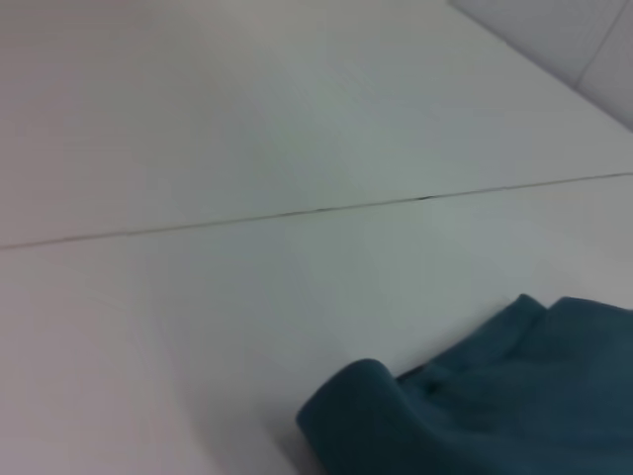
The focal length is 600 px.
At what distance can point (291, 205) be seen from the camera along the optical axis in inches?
17.12

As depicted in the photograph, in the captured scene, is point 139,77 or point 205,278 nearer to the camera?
point 205,278

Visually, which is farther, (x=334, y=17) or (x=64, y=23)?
(x=334, y=17)

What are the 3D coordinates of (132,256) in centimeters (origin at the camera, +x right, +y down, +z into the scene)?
(-10.2, 0.9, 34.6)

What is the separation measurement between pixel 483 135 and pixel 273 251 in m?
0.359

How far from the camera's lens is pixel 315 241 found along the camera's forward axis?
410 millimetres

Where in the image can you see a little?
[366, 396]

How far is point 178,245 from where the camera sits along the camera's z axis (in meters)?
0.365

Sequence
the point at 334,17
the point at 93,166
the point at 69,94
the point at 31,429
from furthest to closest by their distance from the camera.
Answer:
the point at 334,17
the point at 69,94
the point at 93,166
the point at 31,429

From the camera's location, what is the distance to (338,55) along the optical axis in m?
0.699

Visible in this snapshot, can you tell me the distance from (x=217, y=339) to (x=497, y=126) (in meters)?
0.483

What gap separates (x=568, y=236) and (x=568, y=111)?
345 millimetres

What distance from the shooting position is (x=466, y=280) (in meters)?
0.430

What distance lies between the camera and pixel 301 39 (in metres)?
0.704

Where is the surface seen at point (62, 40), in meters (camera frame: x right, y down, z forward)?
(-0.212, -0.173, 0.521)

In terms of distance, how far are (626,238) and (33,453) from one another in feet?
1.715

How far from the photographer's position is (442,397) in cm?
31.0

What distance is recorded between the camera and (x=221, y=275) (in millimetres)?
356
